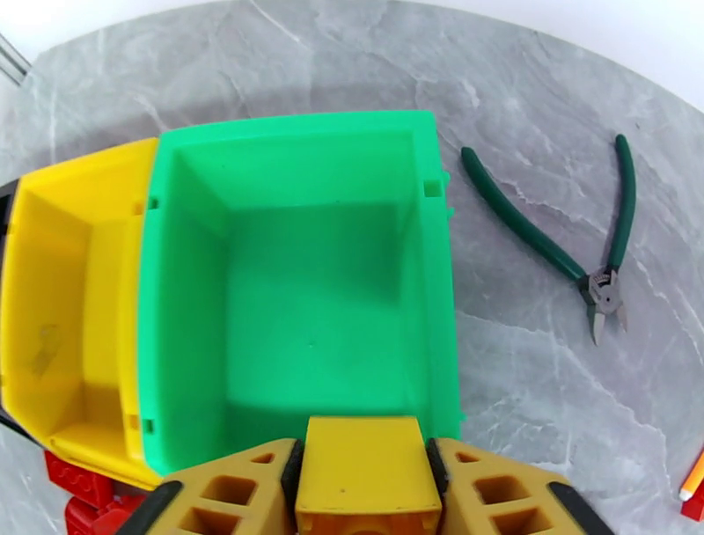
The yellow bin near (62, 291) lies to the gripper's left.
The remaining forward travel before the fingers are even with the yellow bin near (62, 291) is 10 cm.
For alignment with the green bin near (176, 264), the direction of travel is left.
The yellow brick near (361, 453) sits 1 cm from the gripper's fingertips.
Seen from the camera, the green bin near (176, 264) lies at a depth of 14 cm.
